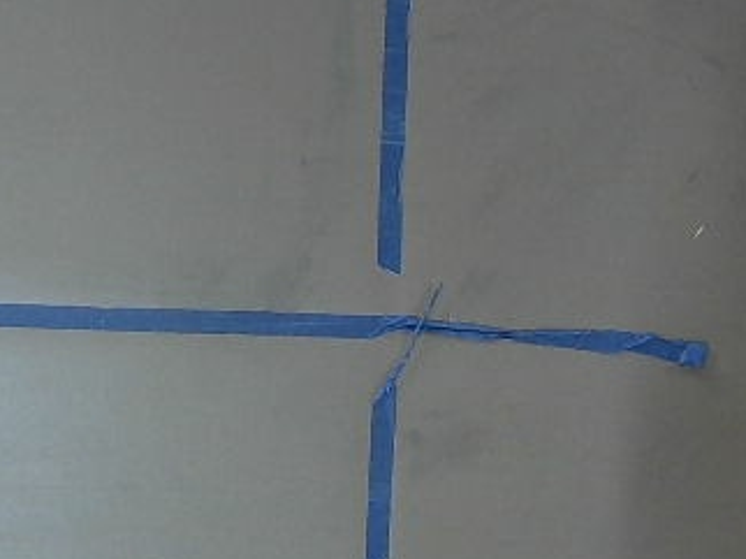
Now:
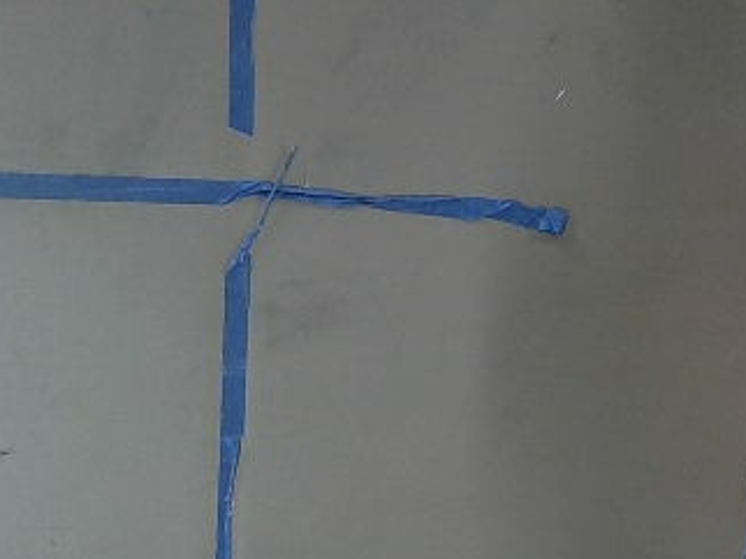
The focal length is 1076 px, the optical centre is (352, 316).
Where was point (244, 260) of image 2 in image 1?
[391, 391]
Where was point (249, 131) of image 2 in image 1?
[396, 269]
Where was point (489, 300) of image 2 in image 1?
[630, 431]
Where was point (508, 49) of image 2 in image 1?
[647, 189]
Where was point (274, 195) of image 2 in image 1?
[420, 330]
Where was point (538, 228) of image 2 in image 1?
[679, 361]
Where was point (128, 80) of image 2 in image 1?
[285, 223]
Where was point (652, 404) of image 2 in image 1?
out of view
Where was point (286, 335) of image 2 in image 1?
[430, 463]
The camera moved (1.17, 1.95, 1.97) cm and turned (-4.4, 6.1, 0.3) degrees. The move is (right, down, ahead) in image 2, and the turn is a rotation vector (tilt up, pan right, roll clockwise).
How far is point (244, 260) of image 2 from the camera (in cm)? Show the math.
Same point in image 1: (391, 391)
Lens distortion: small
Without the rotation = (391, 391) rotated by (4.4, -6.1, -0.3) degrees = (276, 308)
Disparity in y = 308 - 260 = 48 px
Pixels from centre = 308 - 316 = -8 px
Depth = (focal length * move down - pixels from centre * move ahead) / disparity = (1076 * 1.95 - (-8) * 1.97) / 48 = (2098.2 - (-15.76)) / 48 = 2113.96 / 48 = 44.0 cm
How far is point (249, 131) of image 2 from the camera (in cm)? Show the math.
Same point in image 1: (396, 269)
Lens distortion: small
Without the rotation = (396, 269) rotated by (4.4, -6.1, -0.3) degrees = (281, 186)
Disparity in y = 186 - 131 = 55 px
Pixels from centre = 186 - 316 = -130 px
Depth = (focal length * move down - pixels from centre * move ahead) / disparity = (1076 * 1.95 - (-130) * 1.97) / 55 = (2098.2 - (-256.1)) / 55 = 2354.3 / 55 = 42.8 cm
